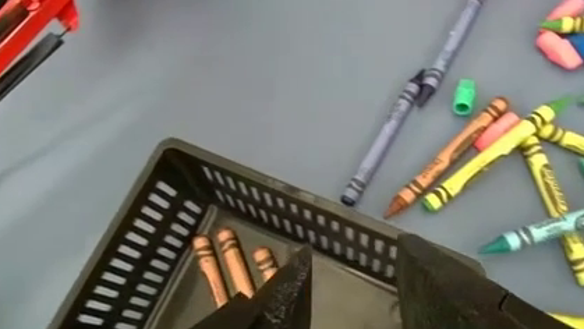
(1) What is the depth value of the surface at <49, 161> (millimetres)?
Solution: Maybe 294 mm.
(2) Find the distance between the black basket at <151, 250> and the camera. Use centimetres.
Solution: The camera is 22.4 cm from the black basket at <151, 250>.
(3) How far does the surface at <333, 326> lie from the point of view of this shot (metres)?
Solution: 0.218 m.
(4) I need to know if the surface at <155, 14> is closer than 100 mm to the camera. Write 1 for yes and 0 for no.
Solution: 0
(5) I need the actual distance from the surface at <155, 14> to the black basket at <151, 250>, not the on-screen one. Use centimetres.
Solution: About 18.3 cm, straight-line.
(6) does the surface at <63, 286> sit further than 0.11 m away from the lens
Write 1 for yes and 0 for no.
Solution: 1
